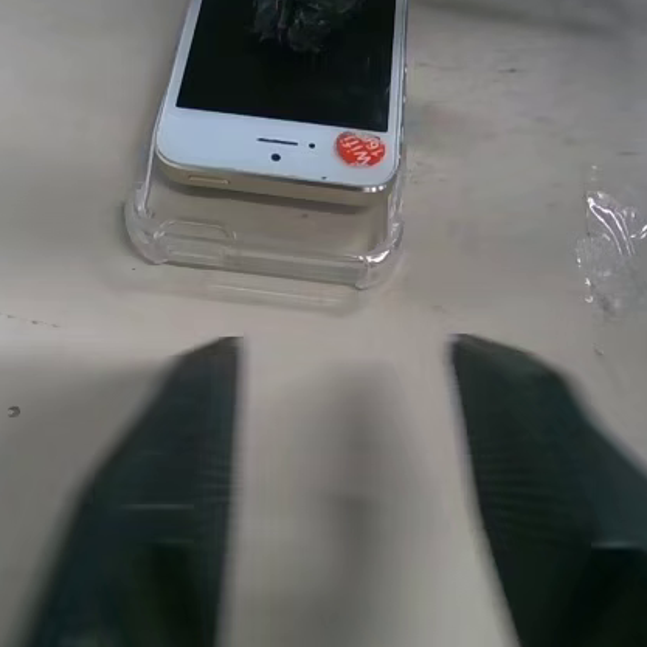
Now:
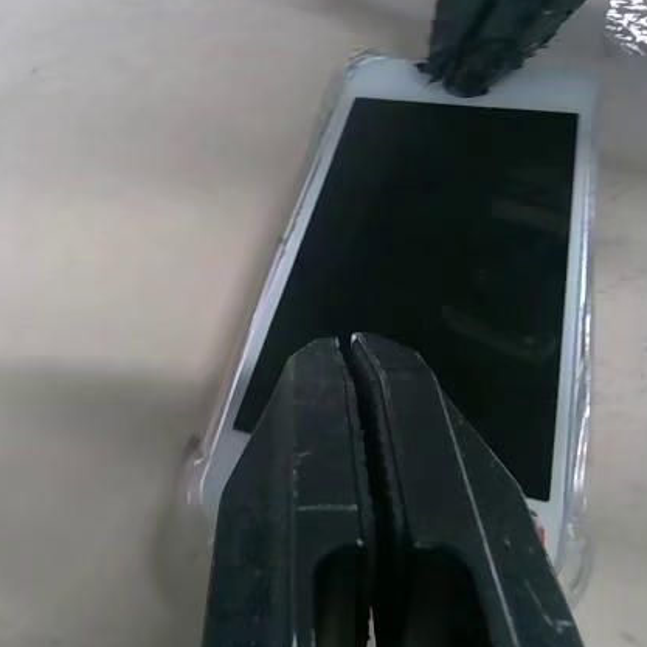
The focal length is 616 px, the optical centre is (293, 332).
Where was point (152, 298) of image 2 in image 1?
[91, 101]
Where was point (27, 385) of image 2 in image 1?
out of view
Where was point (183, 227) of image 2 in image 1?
[115, 51]
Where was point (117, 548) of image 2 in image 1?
[72, 262]
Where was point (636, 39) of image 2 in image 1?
out of view
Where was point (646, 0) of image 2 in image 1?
out of view
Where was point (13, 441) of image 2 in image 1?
out of view
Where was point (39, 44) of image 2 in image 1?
out of view
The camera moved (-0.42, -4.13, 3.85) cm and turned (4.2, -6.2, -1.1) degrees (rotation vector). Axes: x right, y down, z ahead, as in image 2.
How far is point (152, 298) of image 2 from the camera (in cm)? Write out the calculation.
Same point in image 1: (91, 101)
Lens distortion: small
With the camera's turn undone = (91, 101) rotated by (-4.2, 6.2, 1.1) degrees = (170, 154)
Disparity in y = 154 - 298 = -144 px
Pixels from centre = 154 - 332 = -178 px
Depth = (focal length · move down - pixels from centre · move ahead) / disparity = (616 · (-4.13) - (-178) · 3.85) / (-144) = (-2544.08 - (-685.3)) / (-144) = -1858.78 / (-144) = 12.9 cm
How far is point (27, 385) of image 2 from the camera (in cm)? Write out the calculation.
Same point in image 1: out of view, so can't triangulate
Depth by eye ≈ 11.6 cm
